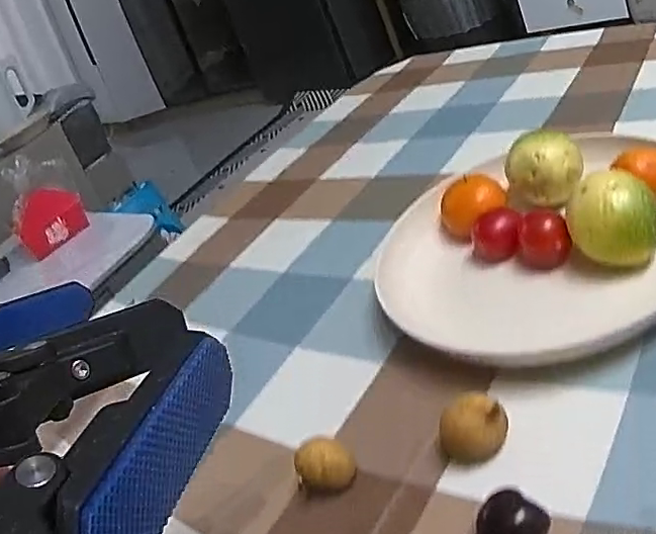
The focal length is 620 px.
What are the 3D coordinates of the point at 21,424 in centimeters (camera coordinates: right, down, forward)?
(-7.7, 4.0, 13.6)

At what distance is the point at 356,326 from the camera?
369 mm

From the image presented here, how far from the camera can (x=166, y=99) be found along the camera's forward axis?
3.210 meters

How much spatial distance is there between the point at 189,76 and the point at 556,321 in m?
2.987

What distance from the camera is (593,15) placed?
1.664 metres

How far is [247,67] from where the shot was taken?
275.7 cm

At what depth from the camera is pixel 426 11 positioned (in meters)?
1.961

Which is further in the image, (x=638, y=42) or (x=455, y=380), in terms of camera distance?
(x=638, y=42)

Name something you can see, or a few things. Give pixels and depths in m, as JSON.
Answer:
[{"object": "cream plate", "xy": [484, 319], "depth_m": 0.320}]

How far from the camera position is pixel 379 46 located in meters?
2.336

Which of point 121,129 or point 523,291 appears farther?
point 121,129

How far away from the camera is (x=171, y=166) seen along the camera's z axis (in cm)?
260.4

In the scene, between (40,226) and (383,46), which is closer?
(40,226)

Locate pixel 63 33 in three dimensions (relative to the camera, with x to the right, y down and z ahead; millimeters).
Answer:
(-1640, -1265, 3263)

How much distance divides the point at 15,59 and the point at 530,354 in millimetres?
3682

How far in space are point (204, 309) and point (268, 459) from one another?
0.176 meters

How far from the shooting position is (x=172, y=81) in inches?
121.83

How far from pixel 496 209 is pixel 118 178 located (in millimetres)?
1916
